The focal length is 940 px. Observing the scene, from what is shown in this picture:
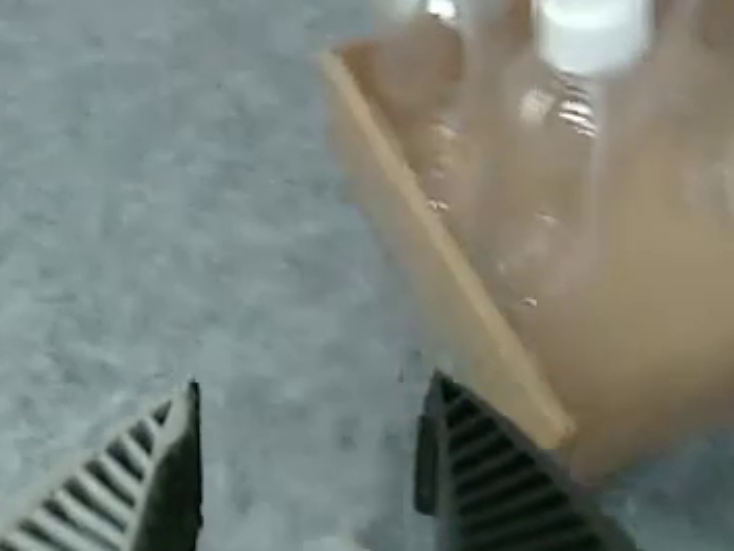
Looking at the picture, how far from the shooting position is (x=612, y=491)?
0.923ft

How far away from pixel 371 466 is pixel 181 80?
0.685ft

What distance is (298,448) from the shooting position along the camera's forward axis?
1.020 feet

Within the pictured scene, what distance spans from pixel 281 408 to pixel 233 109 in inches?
5.93

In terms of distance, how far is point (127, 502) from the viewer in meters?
0.102

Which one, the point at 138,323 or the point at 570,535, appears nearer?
the point at 570,535

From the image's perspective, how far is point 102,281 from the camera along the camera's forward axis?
0.363 m

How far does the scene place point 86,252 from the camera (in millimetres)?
374

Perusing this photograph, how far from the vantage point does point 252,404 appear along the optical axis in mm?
322

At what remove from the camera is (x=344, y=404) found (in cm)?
31.6

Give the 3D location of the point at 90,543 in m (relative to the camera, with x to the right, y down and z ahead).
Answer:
(-0.028, 0.027, 0.093)

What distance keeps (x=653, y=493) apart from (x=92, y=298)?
21.2 centimetres

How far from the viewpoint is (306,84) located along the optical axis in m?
0.411

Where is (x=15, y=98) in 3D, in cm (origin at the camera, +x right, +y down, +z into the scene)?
(-16.3, -8.2, 42.5)

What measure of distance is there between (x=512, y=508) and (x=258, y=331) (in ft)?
0.806

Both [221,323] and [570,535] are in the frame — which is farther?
[221,323]

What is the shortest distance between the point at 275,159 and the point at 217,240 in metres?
0.045

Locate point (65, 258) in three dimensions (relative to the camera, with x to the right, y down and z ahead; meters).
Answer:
(-0.122, -0.007, 0.374)

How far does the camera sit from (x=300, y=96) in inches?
16.03

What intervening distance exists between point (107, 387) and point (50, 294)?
2.15 inches
